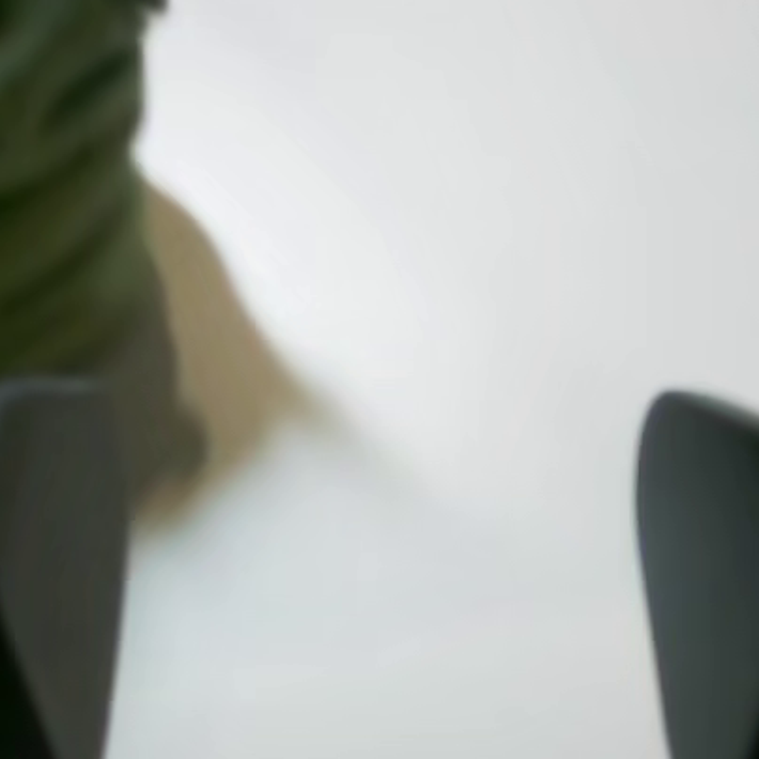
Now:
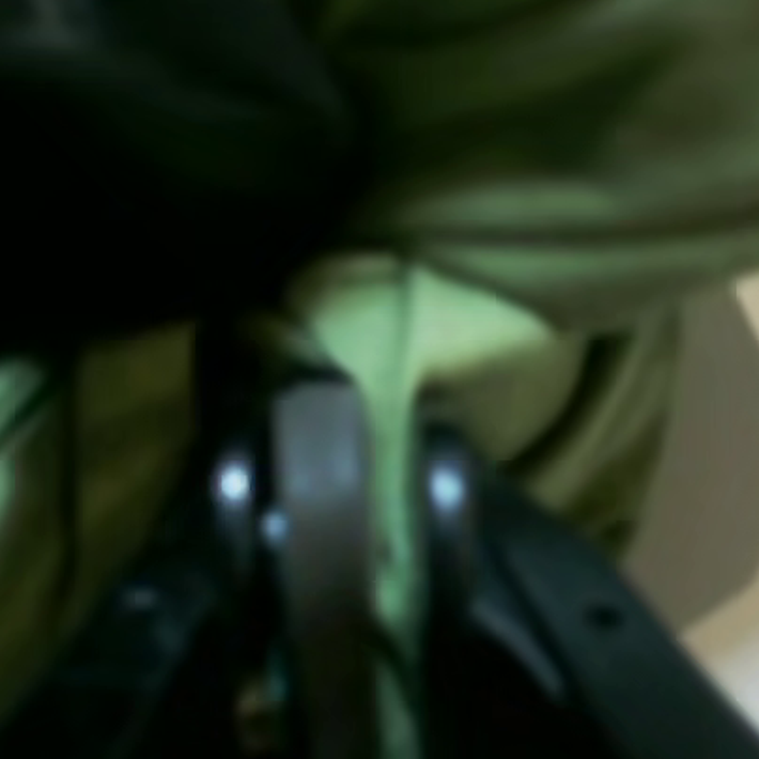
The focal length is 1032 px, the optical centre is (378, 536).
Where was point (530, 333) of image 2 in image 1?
out of view
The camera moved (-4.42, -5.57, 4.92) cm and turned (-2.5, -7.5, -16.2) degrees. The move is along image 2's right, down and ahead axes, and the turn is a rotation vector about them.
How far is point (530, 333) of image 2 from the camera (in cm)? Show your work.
Same point in image 1: out of view, so can't triangulate
Depth by eye ≈ 11.1 cm
